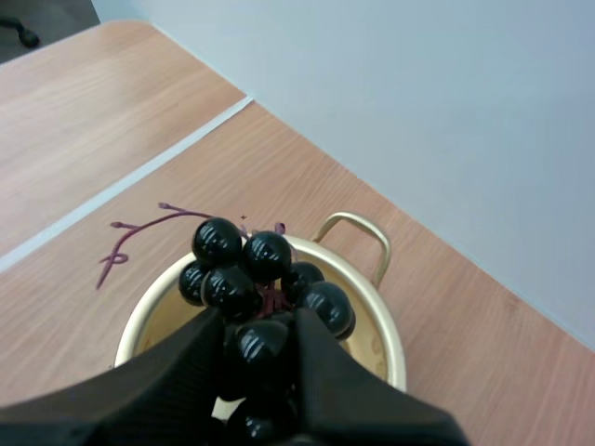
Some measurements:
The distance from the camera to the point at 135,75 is 41 centimeters.
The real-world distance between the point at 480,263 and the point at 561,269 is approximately 7 centimeters.
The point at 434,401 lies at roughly 27 centimeters from the camera.
